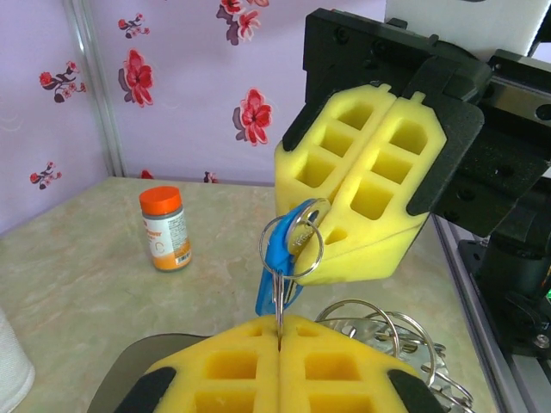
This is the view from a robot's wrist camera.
The estimated depth of the point at 102,70 from the camera is 29.6 in.
The point at 225,36 lies at roughly 26.2 in from the camera.
Looking through the camera, the point at 275,74 is about 26.5 in away.
Given the point at 525,19 and the point at 219,132, the farther one from the lens is the point at 219,132.
The distance between the camera and the point at 170,214 comes out to 17.0 in.
The distance from the camera to the point at 379,102 is 4.3 in.
Straight-line distance, the point at 275,74 to the point at 525,19: 23.9 in.
